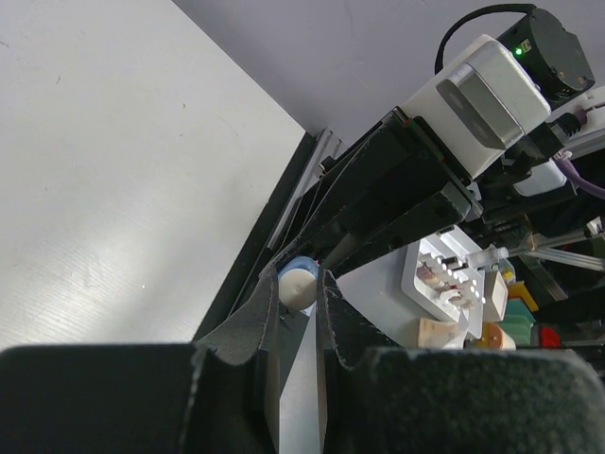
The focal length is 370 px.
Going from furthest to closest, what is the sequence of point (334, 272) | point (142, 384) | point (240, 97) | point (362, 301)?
point (362, 301) > point (240, 97) > point (334, 272) > point (142, 384)

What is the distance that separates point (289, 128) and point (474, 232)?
1.744 meters

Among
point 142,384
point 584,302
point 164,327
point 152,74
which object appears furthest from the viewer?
point 584,302

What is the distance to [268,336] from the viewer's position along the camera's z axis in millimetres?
83

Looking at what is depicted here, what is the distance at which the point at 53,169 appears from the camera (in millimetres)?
464

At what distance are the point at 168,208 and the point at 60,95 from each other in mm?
204

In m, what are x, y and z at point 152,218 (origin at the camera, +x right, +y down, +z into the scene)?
(-0.217, -0.020, 0.527)

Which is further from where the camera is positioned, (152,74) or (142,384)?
(152,74)

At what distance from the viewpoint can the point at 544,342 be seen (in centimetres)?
269.5

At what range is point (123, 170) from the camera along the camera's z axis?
0.520 metres

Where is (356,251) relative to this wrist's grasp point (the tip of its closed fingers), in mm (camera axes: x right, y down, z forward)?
(35, -6, 86)

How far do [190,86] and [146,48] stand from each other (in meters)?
0.086

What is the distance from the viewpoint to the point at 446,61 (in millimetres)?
623

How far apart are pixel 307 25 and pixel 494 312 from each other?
1.949m

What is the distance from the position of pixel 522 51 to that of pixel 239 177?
494mm

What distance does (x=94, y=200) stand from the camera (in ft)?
1.589

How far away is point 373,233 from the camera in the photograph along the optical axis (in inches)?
9.37

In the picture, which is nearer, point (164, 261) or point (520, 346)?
point (164, 261)

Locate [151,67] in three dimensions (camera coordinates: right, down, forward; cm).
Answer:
(-24.8, -26.7, 59.5)

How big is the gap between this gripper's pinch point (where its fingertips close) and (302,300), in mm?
10

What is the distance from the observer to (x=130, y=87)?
1.846ft

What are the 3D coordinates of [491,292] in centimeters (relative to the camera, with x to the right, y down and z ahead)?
(105.3, 33.8, 208.2)

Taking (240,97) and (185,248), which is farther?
(240,97)

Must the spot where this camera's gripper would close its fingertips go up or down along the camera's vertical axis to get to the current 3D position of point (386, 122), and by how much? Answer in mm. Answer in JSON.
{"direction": "up", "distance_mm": 78}

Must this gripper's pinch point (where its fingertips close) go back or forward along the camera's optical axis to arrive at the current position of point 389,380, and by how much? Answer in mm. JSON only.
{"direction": "back", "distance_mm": 115}

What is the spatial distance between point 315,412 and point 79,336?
0.369 meters

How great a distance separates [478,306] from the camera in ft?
2.928
